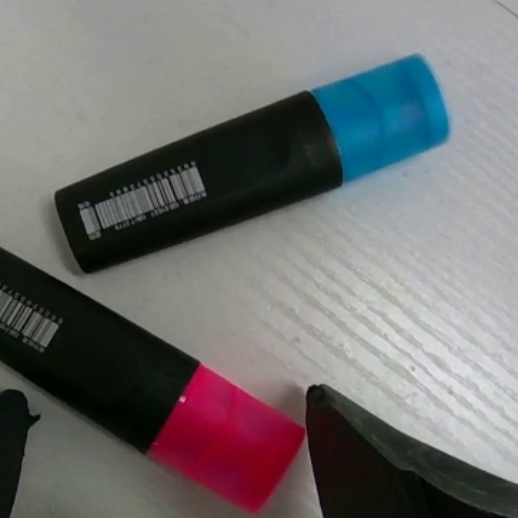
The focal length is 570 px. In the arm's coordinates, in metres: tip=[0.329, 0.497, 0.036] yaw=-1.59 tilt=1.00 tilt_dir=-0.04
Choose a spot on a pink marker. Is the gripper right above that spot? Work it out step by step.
Pink marker: at (104, 367)
Spot straight below the gripper: (165, 401)
Offset right in the picture ≈ -0.014 m
Offset up in the picture ≈ 0.008 m
Picture right, in the arm's axes = (cos(yaw), sin(yaw)) = (cos(-1.59), sin(-1.59)) = (-0.019, -1.000)
Picture up, in the arm's axes = (-sin(yaw), cos(yaw)) = (1.000, -0.019)
Move = offset right · picture right + offset up · picture up = -0.014 · (-0.019, -1.000) + 0.008 · (1.000, -0.019) = (0.008, 0.014) m
Goal = tip + move = (0.329, 0.497) + (0.008, 0.014) = (0.337, 0.511) m
Length of the move = √(0.008² + 0.014²) = 0.016 m
Lined up (within 0.02 m)? 0.016 < 0.02, so yes
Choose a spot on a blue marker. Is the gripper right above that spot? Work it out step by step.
Blue marker: at (247, 159)
Spot straight below the gripper: (165, 401)
Offset right in the picture ≈ 0.021 m
Offset up in the picture ≈ 0.059 m
Picture right, in the arm's axes = (cos(yaw), sin(yaw)) = (cos(-1.59), sin(-1.59)) = (-0.019, -1.000)
Picture up, in the arm's axes = (-sin(yaw), cos(yaw)) = (1.000, -0.019)
Move = offset right · picture right + offset up · picture up = 0.021 · (-0.019, -1.000) + 0.059 · (1.000, -0.019) = (0.059, -0.022) m
Goal = tip + move = (0.329, 0.497) + (0.059, -0.022) = (0.388, 0.475) m
Length of the move = √(0.059² + (-0.022)²) = 0.063 m
Lined up (within 0.02 m)? 0.063 ≥ 0.02, so no
